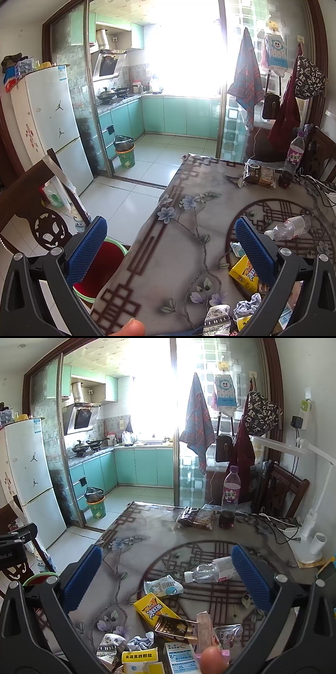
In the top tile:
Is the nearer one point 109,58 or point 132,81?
point 109,58

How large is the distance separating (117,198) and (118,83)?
7.573 ft

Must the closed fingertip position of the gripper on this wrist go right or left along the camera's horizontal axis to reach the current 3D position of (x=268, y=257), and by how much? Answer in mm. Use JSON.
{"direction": "right", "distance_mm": 50}

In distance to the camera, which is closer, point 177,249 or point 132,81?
point 177,249

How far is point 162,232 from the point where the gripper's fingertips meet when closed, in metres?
0.337

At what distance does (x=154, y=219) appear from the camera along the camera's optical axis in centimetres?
47.4

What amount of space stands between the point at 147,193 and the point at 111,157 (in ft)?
2.822

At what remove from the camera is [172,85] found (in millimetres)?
2800

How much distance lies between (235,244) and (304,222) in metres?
0.242

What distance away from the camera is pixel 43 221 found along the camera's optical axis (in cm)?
45.5

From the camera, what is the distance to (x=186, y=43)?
2.262 meters

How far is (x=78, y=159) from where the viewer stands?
5.202 feet

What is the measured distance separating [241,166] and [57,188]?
838 millimetres

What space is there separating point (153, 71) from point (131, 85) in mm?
560

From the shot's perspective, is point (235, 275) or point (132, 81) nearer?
point (235, 275)

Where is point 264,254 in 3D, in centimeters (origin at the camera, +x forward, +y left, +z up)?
(6.5, -5.2, -4.7)

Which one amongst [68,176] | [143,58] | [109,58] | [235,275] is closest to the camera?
[235,275]

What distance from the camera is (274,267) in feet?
0.178

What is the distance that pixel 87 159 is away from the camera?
75.08 inches

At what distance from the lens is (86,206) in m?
1.519

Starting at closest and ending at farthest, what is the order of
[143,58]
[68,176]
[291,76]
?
1. [291,76]
2. [68,176]
3. [143,58]

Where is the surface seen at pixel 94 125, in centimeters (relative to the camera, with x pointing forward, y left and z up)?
(158.1, 81.1, 47.4)

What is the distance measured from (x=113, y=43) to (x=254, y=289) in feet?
11.414

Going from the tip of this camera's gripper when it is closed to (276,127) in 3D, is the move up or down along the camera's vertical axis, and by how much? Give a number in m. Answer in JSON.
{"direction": "up", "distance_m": 0.325}

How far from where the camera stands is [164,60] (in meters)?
2.587

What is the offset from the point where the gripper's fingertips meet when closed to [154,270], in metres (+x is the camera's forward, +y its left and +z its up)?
(0.205, 0.039, -0.212)

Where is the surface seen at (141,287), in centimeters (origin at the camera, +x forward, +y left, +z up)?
(29.6, 6.6, -28.1)
